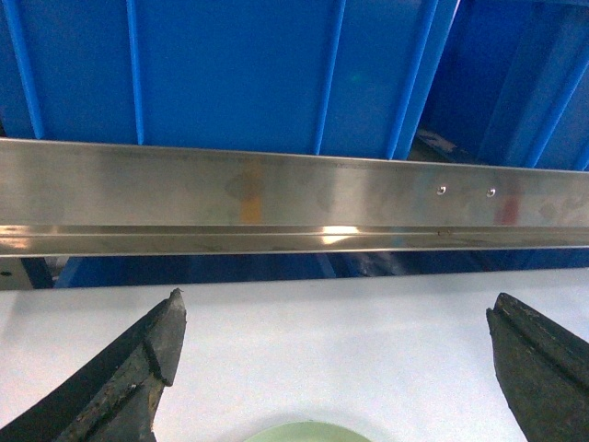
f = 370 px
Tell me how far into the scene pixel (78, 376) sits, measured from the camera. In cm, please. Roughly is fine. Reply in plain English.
Maybe 7 centimeters.
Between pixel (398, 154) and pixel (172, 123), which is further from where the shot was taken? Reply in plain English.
Pixel (398, 154), by depth.
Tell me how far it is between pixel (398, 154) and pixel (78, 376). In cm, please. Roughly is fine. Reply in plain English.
Just about 30 centimeters.
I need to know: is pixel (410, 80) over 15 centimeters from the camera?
Yes
